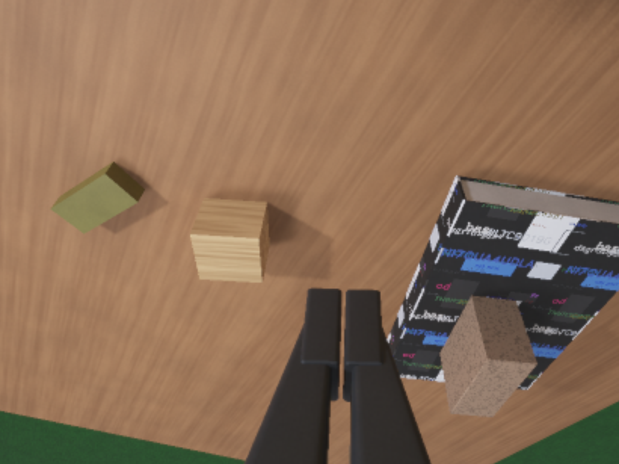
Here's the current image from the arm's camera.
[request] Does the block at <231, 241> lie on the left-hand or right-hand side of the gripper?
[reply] Left
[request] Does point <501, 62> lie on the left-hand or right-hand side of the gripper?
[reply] Right
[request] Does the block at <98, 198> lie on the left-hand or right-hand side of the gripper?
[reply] Left
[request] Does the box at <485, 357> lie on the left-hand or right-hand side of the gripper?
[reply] Right
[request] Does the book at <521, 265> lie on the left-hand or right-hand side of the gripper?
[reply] Right
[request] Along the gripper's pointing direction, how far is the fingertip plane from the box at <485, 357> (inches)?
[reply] 3.1 in
